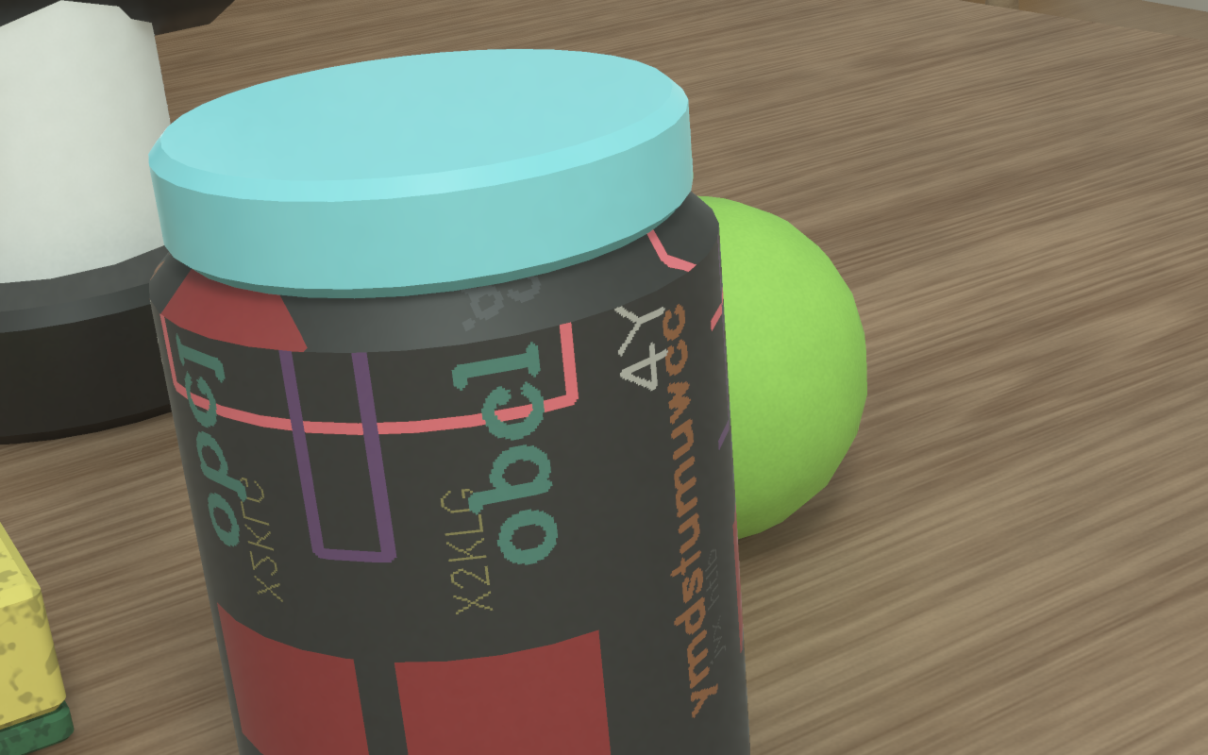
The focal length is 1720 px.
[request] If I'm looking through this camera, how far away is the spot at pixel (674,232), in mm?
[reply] 227 mm
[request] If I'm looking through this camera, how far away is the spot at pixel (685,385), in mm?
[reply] 227 mm
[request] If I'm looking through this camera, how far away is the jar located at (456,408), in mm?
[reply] 209 mm
